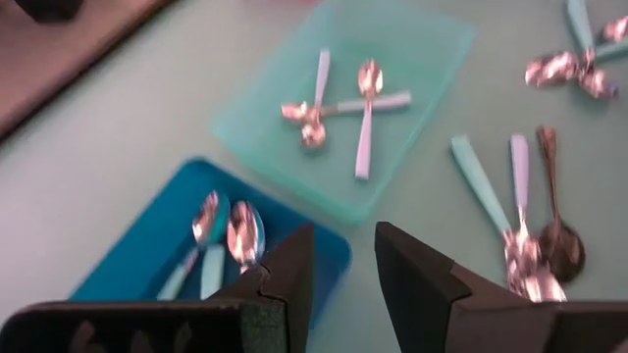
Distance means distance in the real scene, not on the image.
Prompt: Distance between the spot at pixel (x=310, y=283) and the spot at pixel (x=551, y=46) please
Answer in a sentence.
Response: They're about 18.7in apart.

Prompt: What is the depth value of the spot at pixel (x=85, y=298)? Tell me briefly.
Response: About 10.9in from the camera.

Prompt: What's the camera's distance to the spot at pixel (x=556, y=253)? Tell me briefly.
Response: Looks like 11.2in.

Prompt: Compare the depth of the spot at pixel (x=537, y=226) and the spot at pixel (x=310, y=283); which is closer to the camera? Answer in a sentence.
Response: The nearer one is the spot at pixel (x=310, y=283).

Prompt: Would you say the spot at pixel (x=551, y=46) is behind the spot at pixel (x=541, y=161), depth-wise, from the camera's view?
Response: Yes

